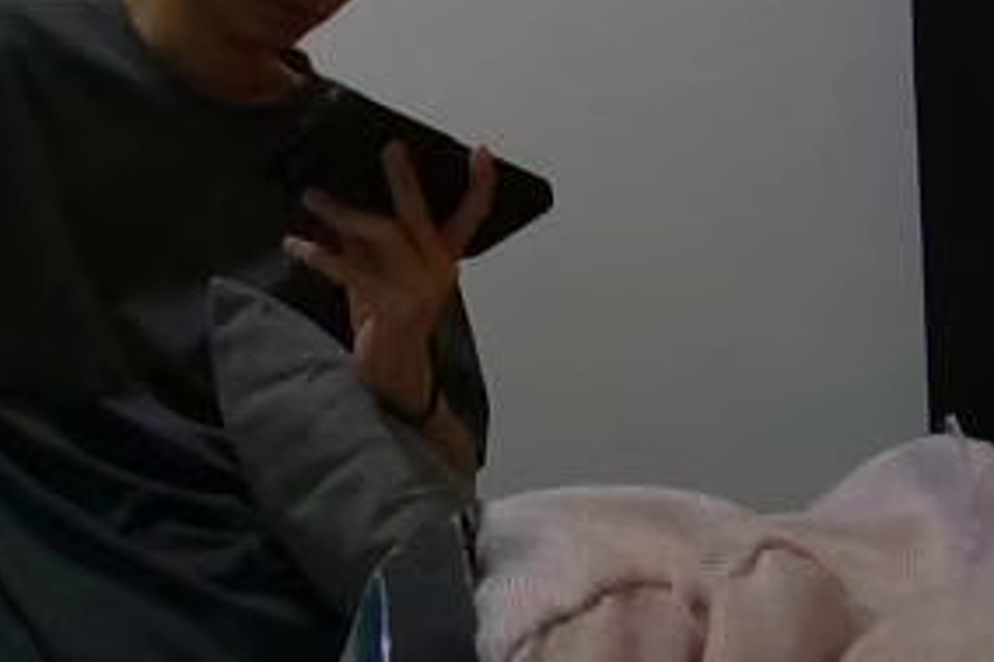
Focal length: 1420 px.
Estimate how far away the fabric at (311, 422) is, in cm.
89.8
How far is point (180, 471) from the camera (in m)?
0.918
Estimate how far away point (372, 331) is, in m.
0.858
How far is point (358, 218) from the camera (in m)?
0.822
